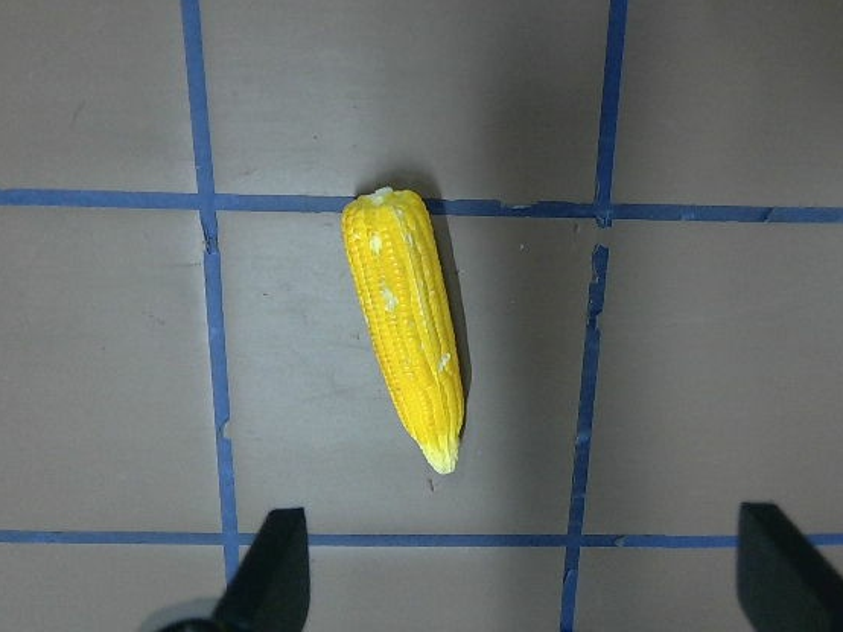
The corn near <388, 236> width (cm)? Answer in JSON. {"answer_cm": 4.6}
